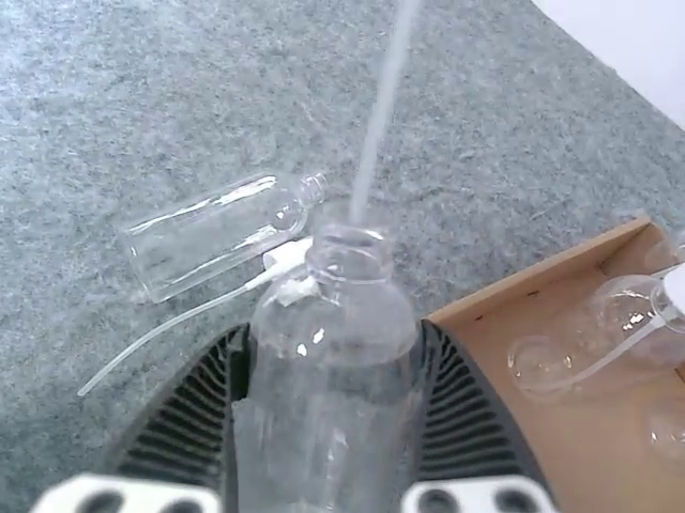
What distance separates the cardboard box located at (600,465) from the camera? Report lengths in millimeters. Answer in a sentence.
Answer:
The range from the camera to the cardboard box located at (600,465) is 253 millimeters.
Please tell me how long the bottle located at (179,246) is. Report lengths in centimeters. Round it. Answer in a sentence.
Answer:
Based on the photo, the length of the bottle located at (179,246) is estimated at 12 centimeters.
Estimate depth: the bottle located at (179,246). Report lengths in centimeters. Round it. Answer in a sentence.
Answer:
The distance from the camera to the bottle located at (179,246) is 27 centimeters.
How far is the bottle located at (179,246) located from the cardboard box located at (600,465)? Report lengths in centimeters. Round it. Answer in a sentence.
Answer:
Measured point to point, the bottle located at (179,246) and the cardboard box located at (600,465) are 26 centimeters apart.
